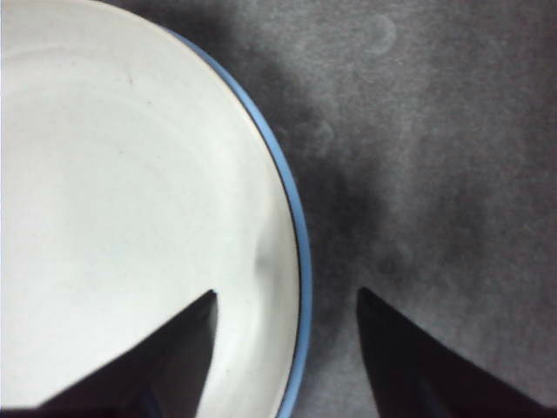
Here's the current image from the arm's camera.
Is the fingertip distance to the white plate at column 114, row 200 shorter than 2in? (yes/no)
No
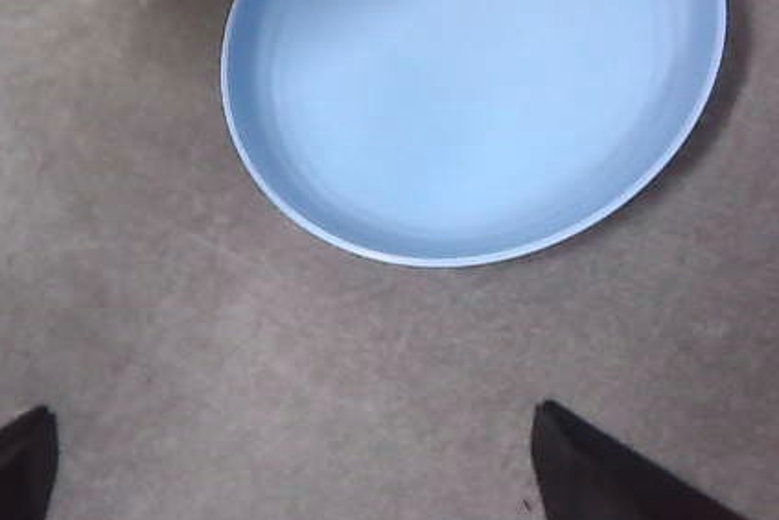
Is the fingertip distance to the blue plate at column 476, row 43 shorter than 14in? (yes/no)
Yes
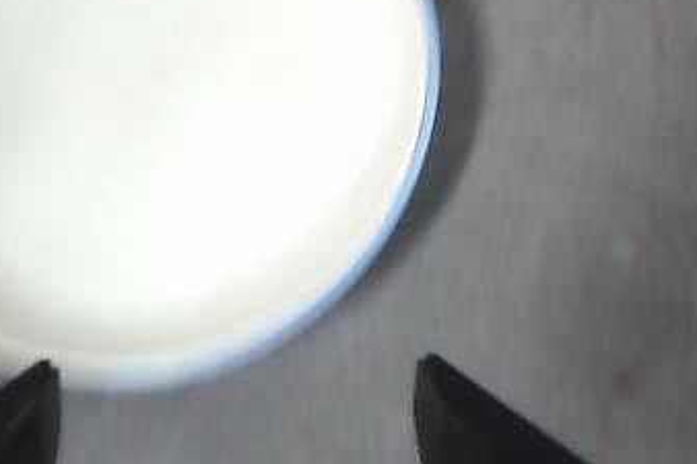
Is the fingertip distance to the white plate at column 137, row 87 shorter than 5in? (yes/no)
No
